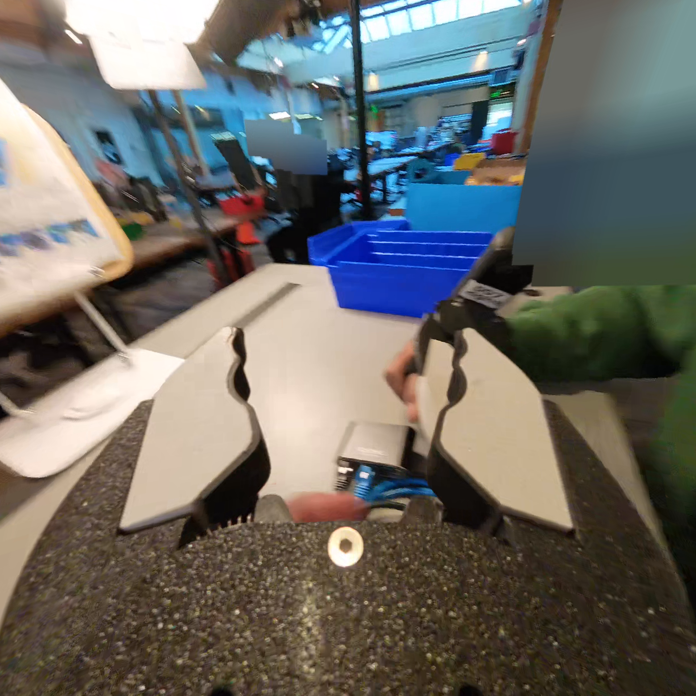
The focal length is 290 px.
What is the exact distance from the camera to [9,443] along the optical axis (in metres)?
0.381

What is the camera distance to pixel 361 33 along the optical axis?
1225 millimetres

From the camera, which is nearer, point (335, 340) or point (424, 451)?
point (424, 451)

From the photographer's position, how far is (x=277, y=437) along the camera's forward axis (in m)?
0.351

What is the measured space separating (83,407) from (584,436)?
0.633m

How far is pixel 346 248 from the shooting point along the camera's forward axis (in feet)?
2.023

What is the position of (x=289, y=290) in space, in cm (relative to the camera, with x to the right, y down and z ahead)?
(-14.1, -13.8, 70.7)

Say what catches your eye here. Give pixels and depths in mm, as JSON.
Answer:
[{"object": "small grey switch", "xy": [376, 440], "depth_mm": 300}]

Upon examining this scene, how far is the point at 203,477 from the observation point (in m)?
0.064

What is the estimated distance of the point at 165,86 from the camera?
1.800 feet

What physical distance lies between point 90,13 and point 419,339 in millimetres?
704

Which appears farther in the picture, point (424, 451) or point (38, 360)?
point (38, 360)

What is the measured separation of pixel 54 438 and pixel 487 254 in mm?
550

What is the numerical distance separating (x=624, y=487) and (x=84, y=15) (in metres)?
0.927

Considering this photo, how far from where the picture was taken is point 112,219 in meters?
0.456

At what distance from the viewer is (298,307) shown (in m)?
0.631

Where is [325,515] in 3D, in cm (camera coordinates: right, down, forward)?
(-1.9, 14.1, 24.6)
